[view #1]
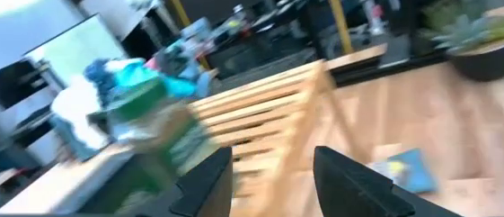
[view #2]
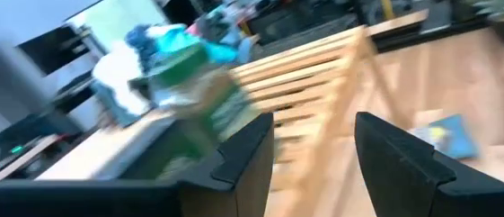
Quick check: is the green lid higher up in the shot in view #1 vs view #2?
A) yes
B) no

B

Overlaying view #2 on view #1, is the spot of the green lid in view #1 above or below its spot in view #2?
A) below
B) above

A

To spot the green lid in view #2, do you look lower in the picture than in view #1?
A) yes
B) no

B

